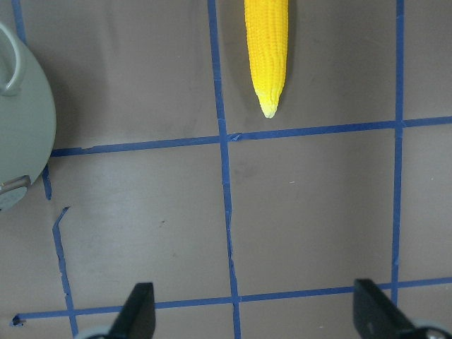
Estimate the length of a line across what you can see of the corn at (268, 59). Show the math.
Actual size ≈ 4.5 cm
Opposite edges: (248, 59), (287, 59)
Size in pixels = 287 − 248 = 39 px
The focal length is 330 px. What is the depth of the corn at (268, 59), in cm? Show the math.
Distance from the camera = focal length × actual size / size in pixels = 330 × 4.5 / 39 = 38.1 cm
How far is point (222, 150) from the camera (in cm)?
44.0
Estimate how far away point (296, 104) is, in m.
0.430
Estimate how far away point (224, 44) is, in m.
0.413
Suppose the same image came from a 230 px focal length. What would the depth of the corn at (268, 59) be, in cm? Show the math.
Distance from the camera = focal length × actual size / size in pixels = 230 × 4.5 / 39 = 26.5 cm
